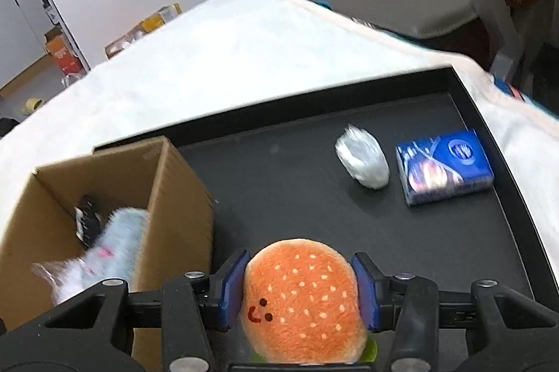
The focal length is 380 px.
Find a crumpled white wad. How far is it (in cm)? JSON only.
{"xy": [362, 158], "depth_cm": 28.6}
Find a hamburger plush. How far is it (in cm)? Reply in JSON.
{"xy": [303, 312], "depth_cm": 10.9}
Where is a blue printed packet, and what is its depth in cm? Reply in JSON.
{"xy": [444, 166], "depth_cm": 28.1}
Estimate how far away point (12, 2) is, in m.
1.826
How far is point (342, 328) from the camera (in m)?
0.106
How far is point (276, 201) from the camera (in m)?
0.327
